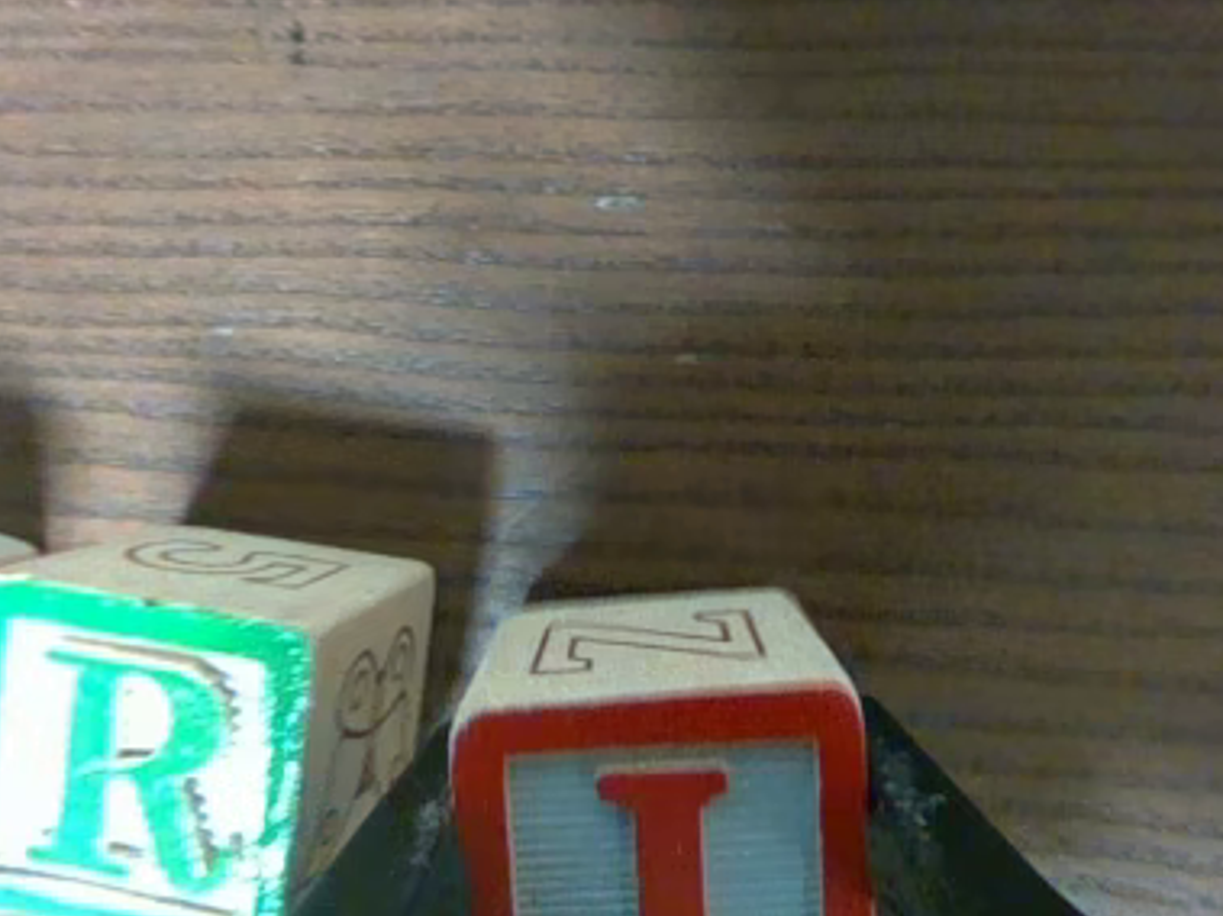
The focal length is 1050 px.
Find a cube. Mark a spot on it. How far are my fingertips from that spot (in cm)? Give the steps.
Where the fingertips would meet: pixel (633, 804), depth ≈ 9.5 cm
Cube: pixel (656, 730), depth ≈ 7.7 cm
Forward = object depth - fingertip depth = 7.7 - 9.5 = -1.8 cm
Right of the fingertips ≈ 0.2 cm
Down from the fingertips ≈ -1.2 cm
Straight-line distance = sqrt(forward^2 + right^2 + down^2) = sqrt((-1.8)^2 + 0.2^2 + (-1.2)^2) = 2.2 cm
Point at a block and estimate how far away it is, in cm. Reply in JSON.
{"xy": [198, 656], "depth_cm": 8.3}
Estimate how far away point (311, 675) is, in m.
0.08
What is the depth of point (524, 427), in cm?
11.0
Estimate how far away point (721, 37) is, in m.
0.11
